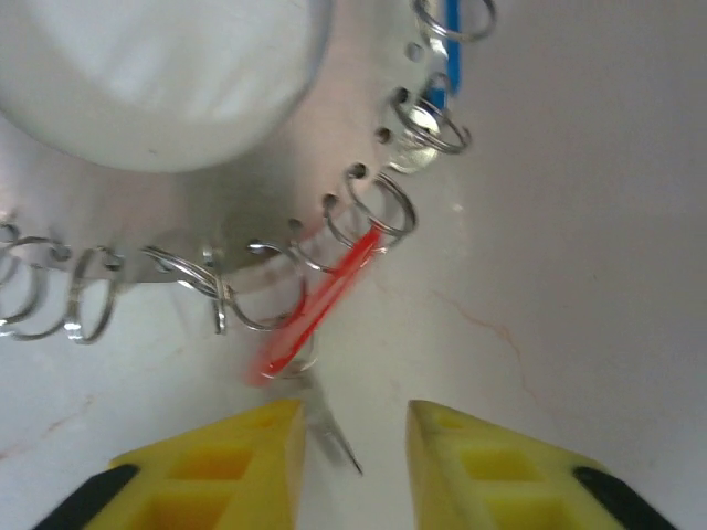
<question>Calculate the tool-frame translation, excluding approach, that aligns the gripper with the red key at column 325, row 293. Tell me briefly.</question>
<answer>Adjust 0.9cm to the left and 1.1cm up.</answer>
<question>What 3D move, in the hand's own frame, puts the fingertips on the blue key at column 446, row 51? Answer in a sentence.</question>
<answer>The fingertips need to go 2.5cm to the right, 7.1cm up and 6.8cm forward.</answer>
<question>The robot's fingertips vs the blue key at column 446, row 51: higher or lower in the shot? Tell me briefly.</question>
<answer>In the shot, the robot's fingertips appear lower than the blue key at column 446, row 51.</answer>
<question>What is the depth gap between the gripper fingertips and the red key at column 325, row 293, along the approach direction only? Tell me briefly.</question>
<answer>I'd say 3.6cm.</answer>
